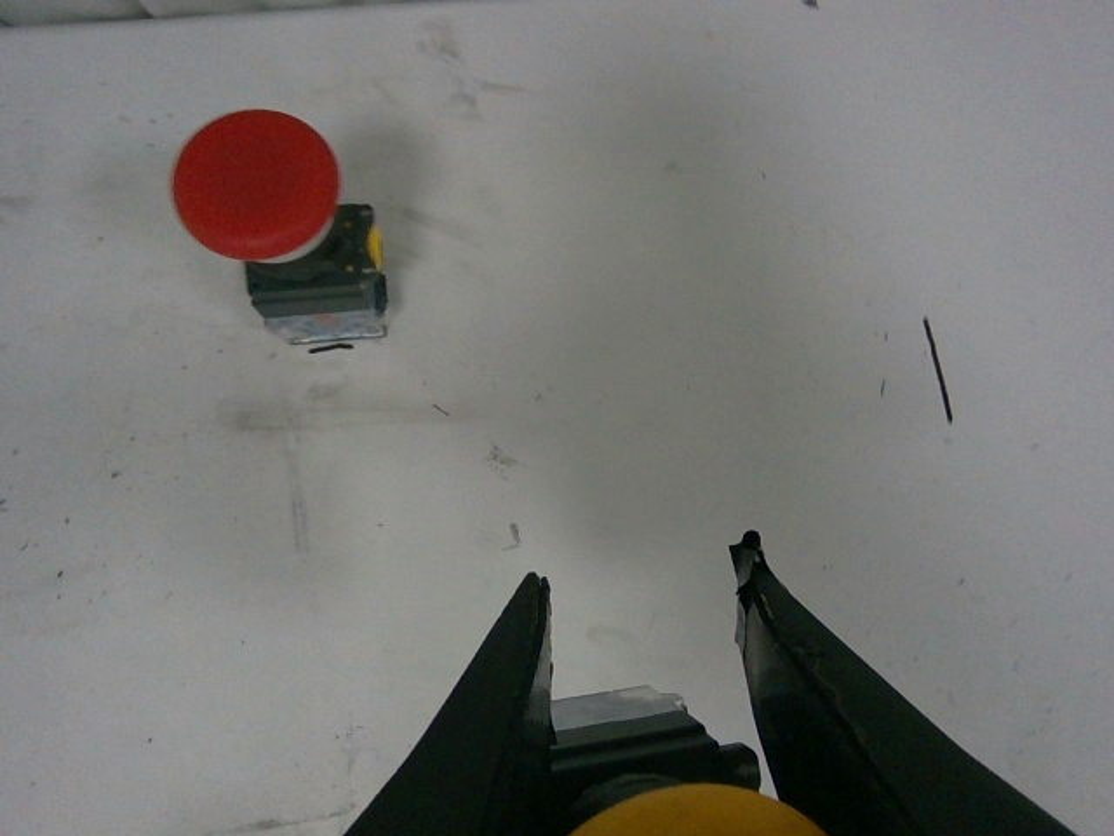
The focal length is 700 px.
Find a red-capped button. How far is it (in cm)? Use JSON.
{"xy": [256, 178], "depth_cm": 16.4}
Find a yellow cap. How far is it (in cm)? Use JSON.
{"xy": [690, 809], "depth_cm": 6.8}
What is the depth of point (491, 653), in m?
0.080
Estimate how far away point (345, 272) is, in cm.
19.5
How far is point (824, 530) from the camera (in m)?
0.228
